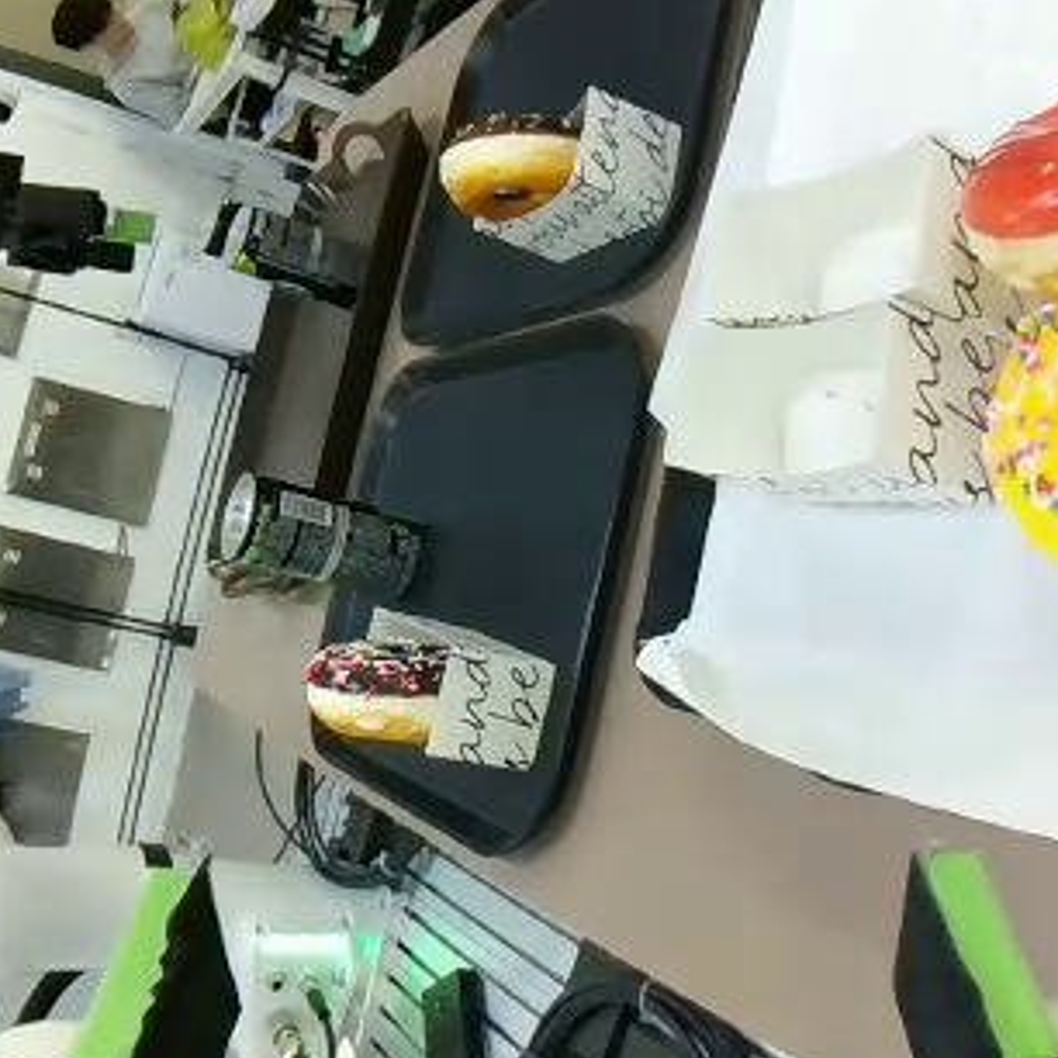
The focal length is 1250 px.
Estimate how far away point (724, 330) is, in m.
0.444
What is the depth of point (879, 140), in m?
0.439
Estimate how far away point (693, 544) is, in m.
0.506
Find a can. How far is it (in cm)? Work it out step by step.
Position in the image: (281, 530)
Opposite edges: (223, 519), (421, 555)
Size in the image = √((421 - 223)² + (555 - 519)²) = 201 px
Actual size ≈ 11.9 cm
Depth = focal length · actual size / size in the image = 1250 · 11.9 / 201 = 74.0 cm
